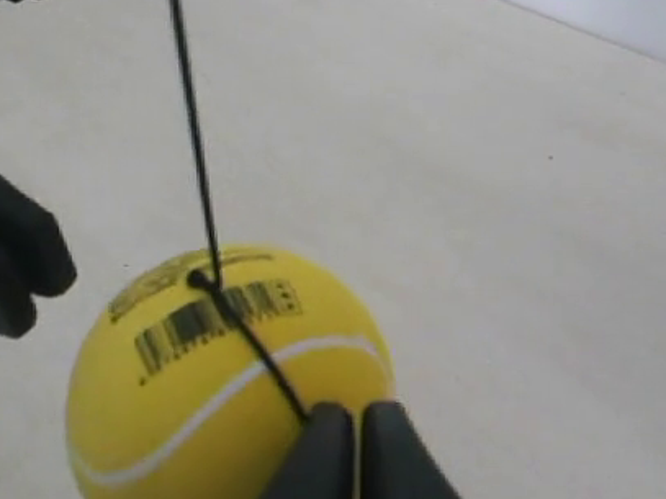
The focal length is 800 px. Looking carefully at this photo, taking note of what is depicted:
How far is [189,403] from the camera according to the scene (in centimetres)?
11.2

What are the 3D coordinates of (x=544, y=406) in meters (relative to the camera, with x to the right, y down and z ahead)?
(0.087, 0.065, 0.331)

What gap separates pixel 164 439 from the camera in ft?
0.363

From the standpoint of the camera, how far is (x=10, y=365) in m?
0.363

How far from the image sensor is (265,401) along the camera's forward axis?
0.113m

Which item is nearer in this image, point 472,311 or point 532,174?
point 472,311

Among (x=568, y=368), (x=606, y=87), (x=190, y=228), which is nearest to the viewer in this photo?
(x=568, y=368)

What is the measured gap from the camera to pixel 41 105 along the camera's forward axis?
1.718ft

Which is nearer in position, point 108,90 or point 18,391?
point 18,391

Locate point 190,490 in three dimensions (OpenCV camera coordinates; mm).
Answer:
(-19, 33, 111)

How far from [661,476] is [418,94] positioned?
290 mm

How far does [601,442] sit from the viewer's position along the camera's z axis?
0.317 metres

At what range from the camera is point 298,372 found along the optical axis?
0.116 metres

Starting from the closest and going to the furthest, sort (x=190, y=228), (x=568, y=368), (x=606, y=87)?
(x=568, y=368)
(x=190, y=228)
(x=606, y=87)

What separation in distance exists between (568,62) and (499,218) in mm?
172

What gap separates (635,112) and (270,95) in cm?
22.8

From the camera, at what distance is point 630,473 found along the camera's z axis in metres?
0.306

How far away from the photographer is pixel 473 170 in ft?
1.485

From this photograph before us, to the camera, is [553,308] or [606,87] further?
[606,87]

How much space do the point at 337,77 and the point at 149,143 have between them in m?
0.133

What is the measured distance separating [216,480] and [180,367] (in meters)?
0.016

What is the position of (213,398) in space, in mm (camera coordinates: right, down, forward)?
(-16, 20, 112)
